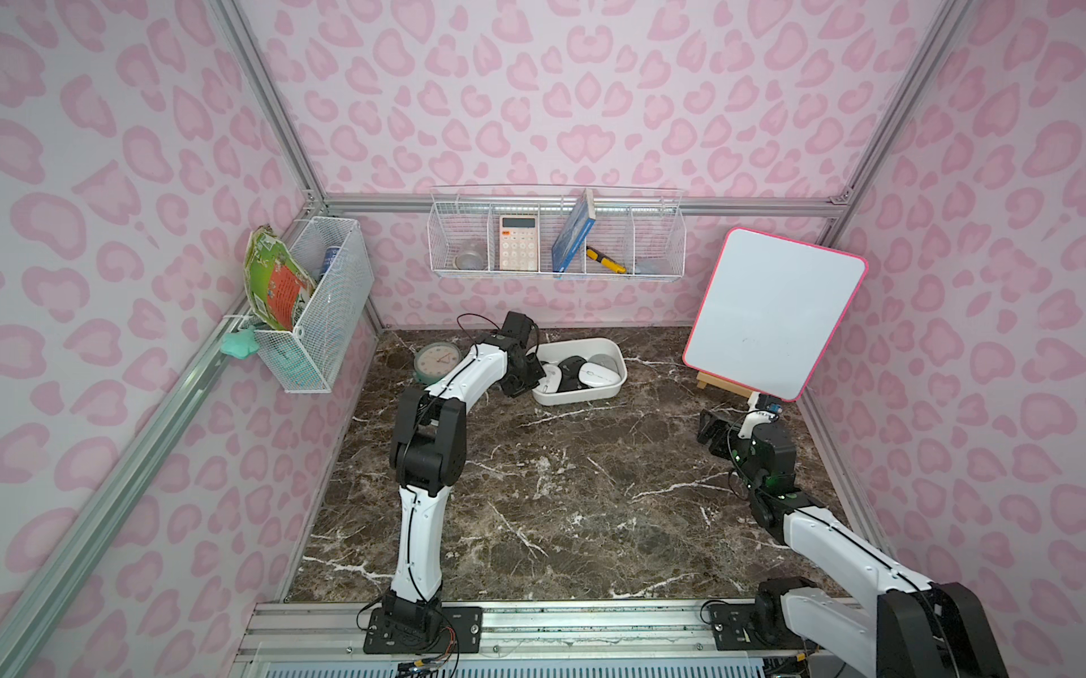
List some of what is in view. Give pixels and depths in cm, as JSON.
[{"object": "green red snack bag", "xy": [278, 287], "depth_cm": 76.4}, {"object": "clear tape roll", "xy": [466, 260], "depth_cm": 99.6}, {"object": "yellow utility knife", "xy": [604, 261], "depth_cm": 99.1}, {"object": "blue can in basket", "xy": [330, 251], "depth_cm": 89.5}, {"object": "blue book", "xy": [574, 231], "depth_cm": 90.7}, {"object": "pink calculator", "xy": [518, 233], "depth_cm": 96.2}]
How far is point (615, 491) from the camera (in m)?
0.917
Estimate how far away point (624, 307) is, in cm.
122.3
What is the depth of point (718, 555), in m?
0.833
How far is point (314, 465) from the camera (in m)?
0.987
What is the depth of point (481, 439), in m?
1.000
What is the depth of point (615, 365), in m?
1.096
